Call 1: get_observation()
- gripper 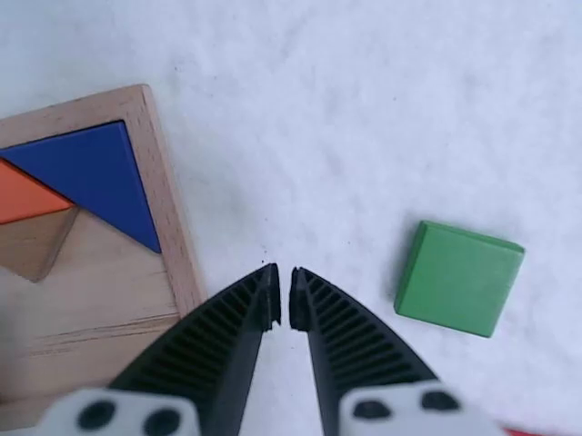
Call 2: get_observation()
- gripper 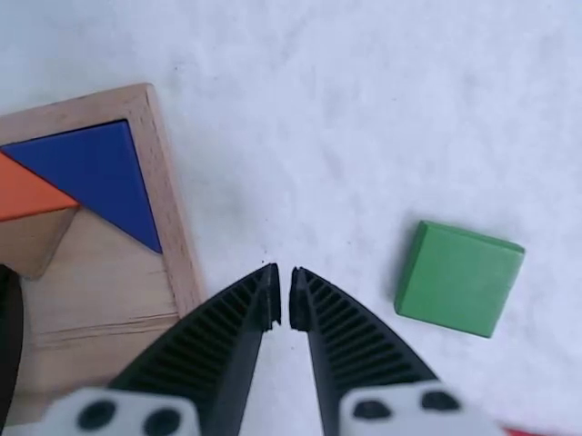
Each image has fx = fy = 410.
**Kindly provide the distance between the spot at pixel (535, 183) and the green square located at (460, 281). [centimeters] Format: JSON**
{"answer_cm": 4.3}

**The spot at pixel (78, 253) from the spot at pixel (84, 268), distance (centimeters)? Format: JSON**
{"answer_cm": 0.6}

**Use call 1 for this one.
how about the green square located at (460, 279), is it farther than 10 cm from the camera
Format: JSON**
{"answer": true}

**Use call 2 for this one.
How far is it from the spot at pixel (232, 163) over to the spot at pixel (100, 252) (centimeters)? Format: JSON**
{"answer_cm": 6.2}

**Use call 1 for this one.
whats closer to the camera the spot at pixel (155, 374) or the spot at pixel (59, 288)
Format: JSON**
{"answer": "spot at pixel (155, 374)"}

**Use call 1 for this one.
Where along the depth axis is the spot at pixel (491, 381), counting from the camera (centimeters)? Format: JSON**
{"answer_cm": 16.3}

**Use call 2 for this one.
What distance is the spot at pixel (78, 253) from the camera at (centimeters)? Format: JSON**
{"answer_cm": 15.8}

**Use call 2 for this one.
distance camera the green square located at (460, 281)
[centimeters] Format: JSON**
{"answer_cm": 14.5}

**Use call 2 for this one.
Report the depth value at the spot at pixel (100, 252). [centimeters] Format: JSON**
{"answer_cm": 15.7}

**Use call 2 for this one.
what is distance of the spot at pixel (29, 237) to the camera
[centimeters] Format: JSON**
{"answer_cm": 15.0}

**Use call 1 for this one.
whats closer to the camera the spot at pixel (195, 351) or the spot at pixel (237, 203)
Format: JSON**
{"answer": "spot at pixel (195, 351)"}

